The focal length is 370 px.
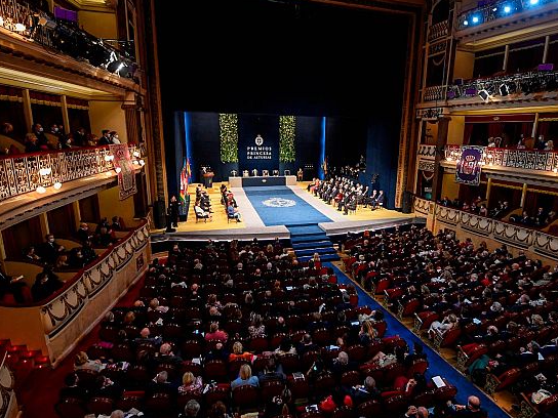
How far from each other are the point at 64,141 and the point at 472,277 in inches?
538

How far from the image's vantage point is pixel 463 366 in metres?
8.53

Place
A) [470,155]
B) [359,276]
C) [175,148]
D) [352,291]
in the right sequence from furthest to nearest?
[175,148] → [470,155] → [359,276] → [352,291]

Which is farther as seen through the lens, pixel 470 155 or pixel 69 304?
pixel 470 155

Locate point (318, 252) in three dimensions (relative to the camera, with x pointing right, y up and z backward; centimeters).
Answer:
(192, -207, -1726)

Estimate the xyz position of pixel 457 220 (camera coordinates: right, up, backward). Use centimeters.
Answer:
(944, -62, -1857)

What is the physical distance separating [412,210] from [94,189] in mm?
17397

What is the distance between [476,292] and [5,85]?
14908 mm

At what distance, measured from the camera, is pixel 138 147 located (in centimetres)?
1627

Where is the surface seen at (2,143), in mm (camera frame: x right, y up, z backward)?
(-7124, 1691, -10161)

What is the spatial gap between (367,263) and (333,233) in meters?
4.60

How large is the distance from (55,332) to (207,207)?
1189cm

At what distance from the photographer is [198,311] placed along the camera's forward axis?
984 centimetres

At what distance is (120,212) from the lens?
53.6ft

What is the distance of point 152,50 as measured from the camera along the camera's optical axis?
58.6 feet

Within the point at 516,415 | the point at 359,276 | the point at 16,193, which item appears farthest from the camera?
the point at 359,276

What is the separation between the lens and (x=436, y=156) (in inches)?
792

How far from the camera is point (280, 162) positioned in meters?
32.0

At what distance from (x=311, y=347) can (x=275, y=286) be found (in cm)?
324

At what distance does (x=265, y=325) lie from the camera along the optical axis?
30.2 feet

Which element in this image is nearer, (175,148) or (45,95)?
(45,95)

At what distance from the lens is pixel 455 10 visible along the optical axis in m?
18.6

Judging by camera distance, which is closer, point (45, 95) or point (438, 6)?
point (45, 95)
